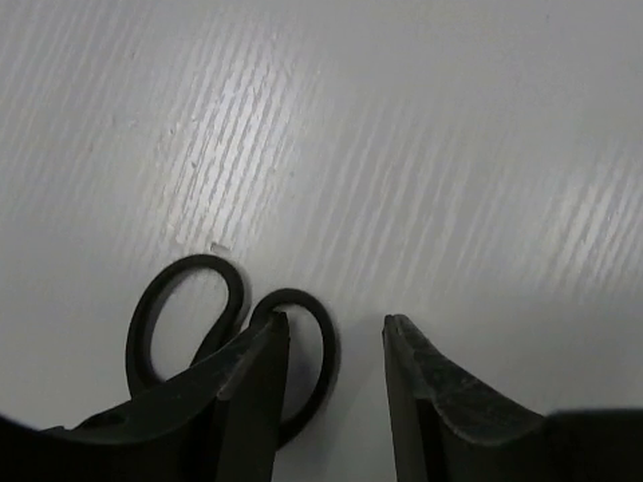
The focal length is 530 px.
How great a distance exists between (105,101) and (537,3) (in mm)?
123

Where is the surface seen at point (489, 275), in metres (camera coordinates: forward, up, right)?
(0.142, -0.009, 0.046)

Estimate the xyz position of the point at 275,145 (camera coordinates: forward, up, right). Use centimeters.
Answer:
(14.7, 2.6, -1.3)

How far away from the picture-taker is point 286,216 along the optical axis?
0.478 ft

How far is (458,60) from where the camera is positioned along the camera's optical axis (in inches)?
5.72

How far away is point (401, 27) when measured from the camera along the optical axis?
0.481 feet

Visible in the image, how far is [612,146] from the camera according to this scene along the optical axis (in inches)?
5.57

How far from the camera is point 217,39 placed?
0.490ft

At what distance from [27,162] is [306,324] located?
0.09m

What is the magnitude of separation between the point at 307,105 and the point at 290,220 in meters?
0.03

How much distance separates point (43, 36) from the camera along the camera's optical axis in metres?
0.15

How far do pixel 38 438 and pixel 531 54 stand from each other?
0.15 m

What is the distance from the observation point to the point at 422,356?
103 mm

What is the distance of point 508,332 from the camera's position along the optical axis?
0.461 ft

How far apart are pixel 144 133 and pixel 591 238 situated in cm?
12.7

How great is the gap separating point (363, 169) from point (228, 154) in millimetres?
38

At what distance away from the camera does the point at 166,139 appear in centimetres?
14.9

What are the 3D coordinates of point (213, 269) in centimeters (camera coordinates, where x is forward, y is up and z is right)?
(14.6, -0.8, -2.9)
